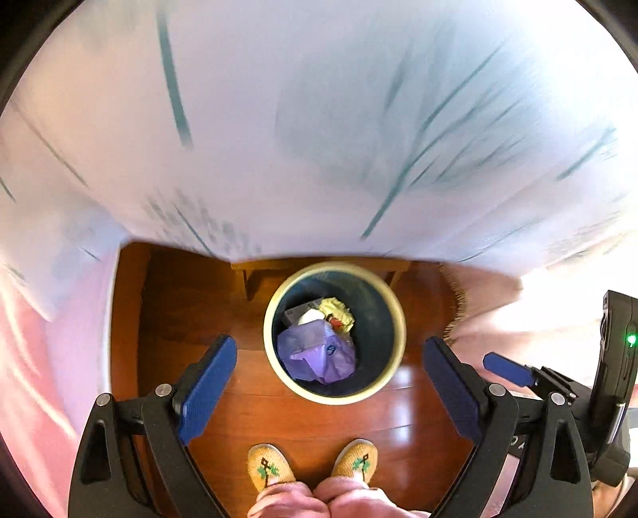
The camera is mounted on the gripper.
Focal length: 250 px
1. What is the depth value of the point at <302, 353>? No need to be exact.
roughly 43 cm
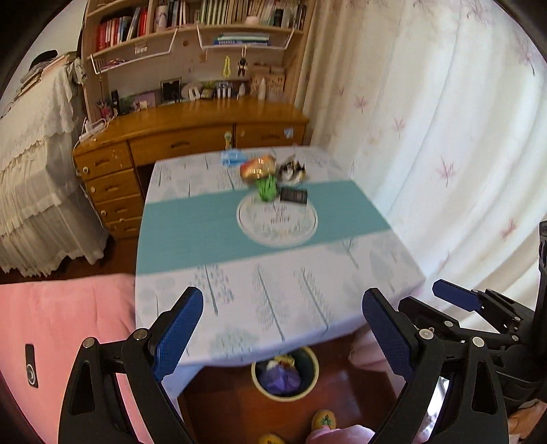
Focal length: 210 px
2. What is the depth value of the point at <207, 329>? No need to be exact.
roughly 35 cm
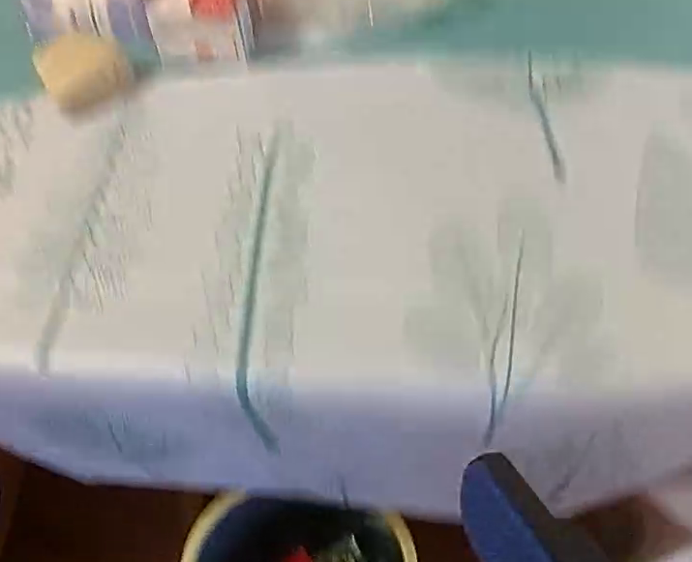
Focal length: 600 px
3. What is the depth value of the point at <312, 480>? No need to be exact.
roughly 30 cm
